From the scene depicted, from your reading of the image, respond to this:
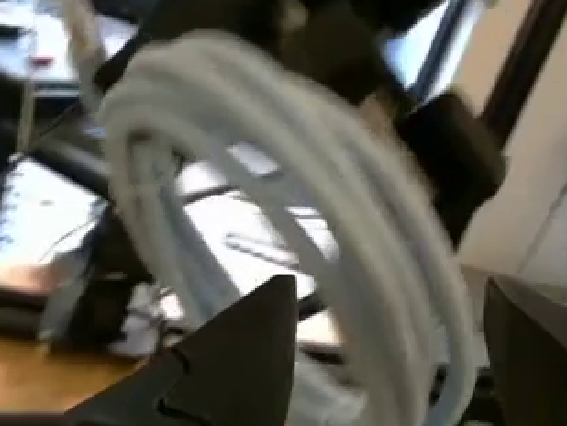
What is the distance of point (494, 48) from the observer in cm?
333.7

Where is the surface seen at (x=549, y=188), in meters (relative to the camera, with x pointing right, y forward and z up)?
(1.672, 3.593, 0.156)

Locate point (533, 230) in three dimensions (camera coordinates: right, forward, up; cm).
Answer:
(162.8, 374.6, -11.3)

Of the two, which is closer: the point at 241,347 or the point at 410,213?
the point at 241,347

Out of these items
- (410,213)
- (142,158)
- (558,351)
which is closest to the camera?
(558,351)

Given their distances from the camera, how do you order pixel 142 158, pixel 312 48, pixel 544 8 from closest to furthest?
pixel 142 158 → pixel 312 48 → pixel 544 8

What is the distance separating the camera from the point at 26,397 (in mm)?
610

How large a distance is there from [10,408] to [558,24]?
2.224 ft

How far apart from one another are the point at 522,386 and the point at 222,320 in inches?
1.77

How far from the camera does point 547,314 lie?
8.4cm

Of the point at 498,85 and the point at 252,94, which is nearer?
the point at 252,94

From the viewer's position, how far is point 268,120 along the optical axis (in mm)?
124

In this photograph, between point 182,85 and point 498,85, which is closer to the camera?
point 182,85

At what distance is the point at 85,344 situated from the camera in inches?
27.21

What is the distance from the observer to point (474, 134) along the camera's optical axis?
0.211 m

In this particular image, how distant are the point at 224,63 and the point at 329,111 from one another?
0.085 ft

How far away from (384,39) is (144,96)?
3.81 inches

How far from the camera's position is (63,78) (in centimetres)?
115.8

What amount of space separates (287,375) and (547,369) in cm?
4.0

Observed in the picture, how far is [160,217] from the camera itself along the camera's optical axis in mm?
156

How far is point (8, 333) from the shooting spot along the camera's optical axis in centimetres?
68.0

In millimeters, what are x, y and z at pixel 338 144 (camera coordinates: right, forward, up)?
(12, 123, 14)

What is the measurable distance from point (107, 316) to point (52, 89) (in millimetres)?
618
